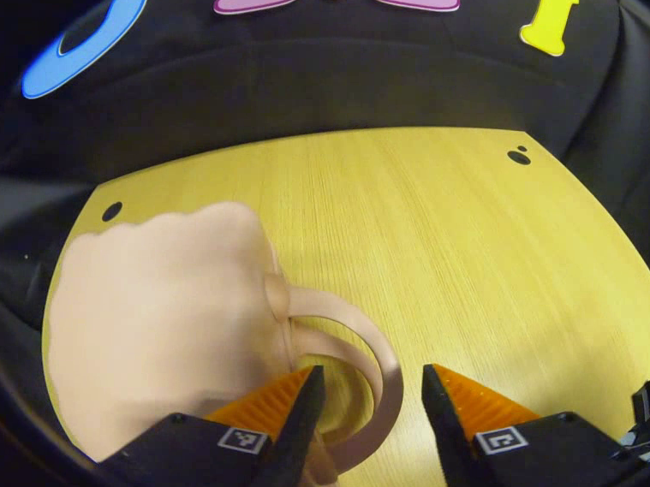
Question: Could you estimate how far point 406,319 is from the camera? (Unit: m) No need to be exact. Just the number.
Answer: 0.30

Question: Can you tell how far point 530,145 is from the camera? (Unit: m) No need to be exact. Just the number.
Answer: 0.50

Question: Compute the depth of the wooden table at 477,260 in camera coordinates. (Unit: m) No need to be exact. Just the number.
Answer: 0.33

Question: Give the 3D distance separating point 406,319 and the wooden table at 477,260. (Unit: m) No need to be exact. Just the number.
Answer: 0.14

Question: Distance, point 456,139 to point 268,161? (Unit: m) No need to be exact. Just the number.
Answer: 0.39

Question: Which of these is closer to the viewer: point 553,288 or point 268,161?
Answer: point 553,288

